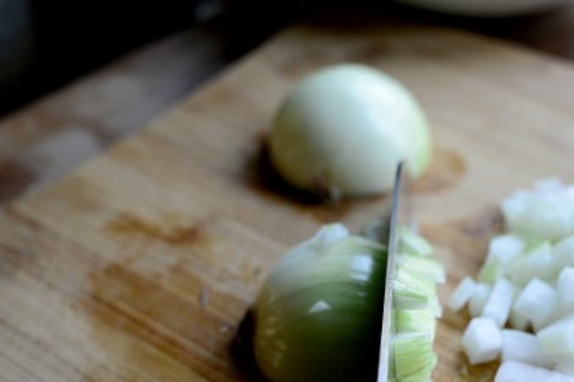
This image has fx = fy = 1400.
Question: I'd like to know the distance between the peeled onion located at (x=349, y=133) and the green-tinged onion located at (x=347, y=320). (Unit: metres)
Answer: 0.128 metres

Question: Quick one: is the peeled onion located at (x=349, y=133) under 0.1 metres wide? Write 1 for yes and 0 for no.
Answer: 1

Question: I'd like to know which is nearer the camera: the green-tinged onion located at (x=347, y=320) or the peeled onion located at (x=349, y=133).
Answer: the green-tinged onion

